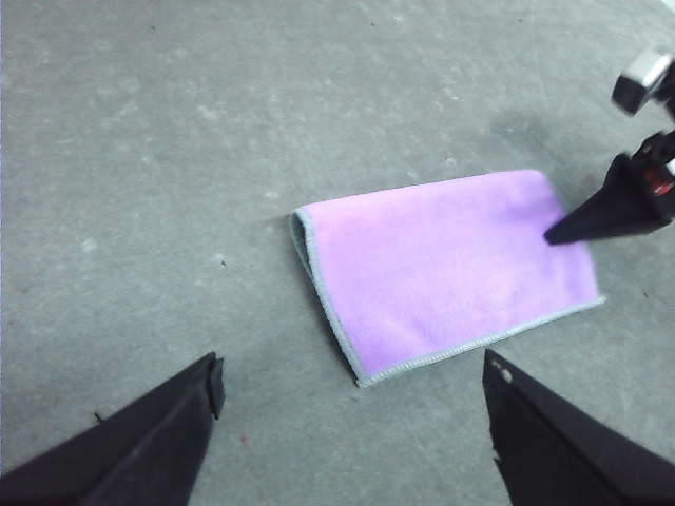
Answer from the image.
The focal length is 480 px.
Q1. Tell me how far into the scene the spot at column 35, row 84 sits, measured from the camera. I need it in millimeters. Number only.
A1. 352

Q2. Tell me how far into the scene the spot at column 165, row 488 sits, measured from the camera. I need it in millimeters. Number only.
A2. 94

Q3. Tell me how far into the scene the spot at column 595, row 403 sits, measured from the camera. I need it in millimeters. Number only.
A3. 343

